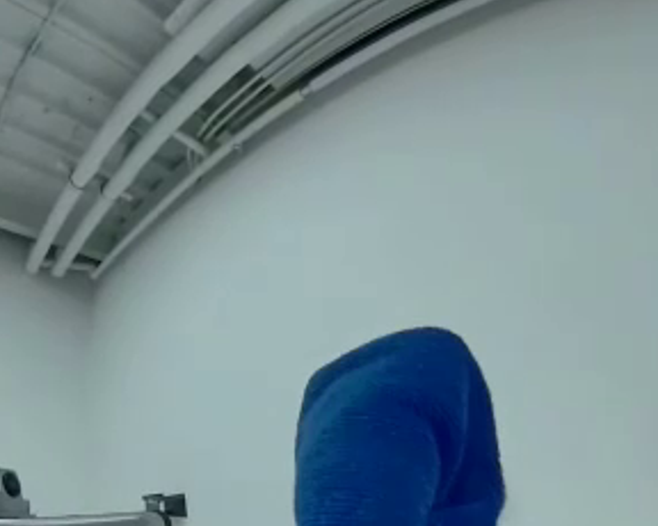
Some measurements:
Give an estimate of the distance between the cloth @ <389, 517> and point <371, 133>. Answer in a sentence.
A string stretched from the cloth @ <389, 517> to point <371, 133> would measure 1.217 metres.

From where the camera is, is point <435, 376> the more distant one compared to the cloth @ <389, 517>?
yes

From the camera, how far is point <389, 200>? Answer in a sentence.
In camera coordinates, point <389, 200> has a depth of 1.019 metres.

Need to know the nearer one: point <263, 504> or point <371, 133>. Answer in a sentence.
Weighing point <263, 504> against point <371, 133> for camera distance, the nearer is point <263, 504>.

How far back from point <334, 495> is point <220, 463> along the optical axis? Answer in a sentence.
The camera's distance to point <220, 463> is greater than its distance to point <334, 495> by 0.957 metres.

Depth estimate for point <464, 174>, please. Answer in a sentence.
The camera depth at point <464, 174> is 0.910 metres.

